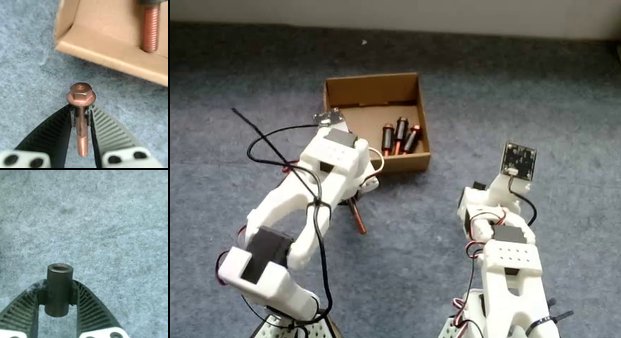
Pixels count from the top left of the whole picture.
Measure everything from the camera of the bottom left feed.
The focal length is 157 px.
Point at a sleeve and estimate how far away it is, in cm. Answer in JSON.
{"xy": [59, 287], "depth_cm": 10.9}
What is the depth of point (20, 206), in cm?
18.4
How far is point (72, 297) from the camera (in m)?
0.11
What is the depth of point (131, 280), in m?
0.15
